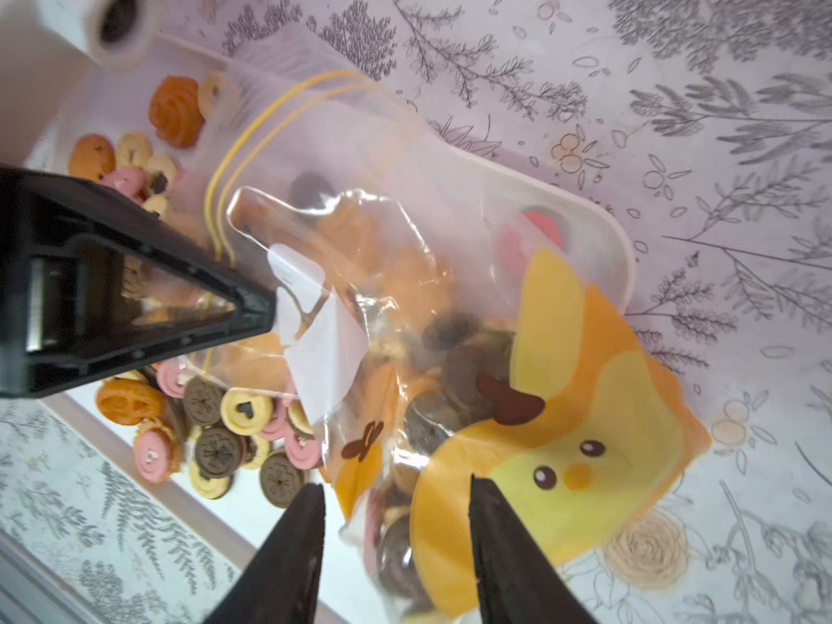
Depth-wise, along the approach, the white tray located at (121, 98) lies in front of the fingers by 8.8in.
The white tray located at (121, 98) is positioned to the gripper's left.
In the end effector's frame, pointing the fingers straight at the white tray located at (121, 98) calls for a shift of 7.9in left and 3.9in up.
